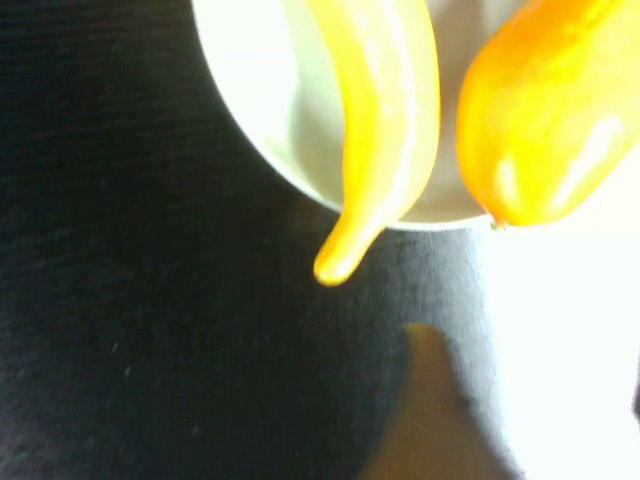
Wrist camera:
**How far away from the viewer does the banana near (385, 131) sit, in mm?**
207 mm

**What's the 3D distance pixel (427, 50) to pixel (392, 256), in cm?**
8.8 cm

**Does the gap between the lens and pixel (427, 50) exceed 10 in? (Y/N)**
N

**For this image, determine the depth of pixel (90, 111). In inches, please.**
9.1 in

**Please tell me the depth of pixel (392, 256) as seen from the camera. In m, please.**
0.257 m

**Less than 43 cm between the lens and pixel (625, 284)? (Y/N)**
Y

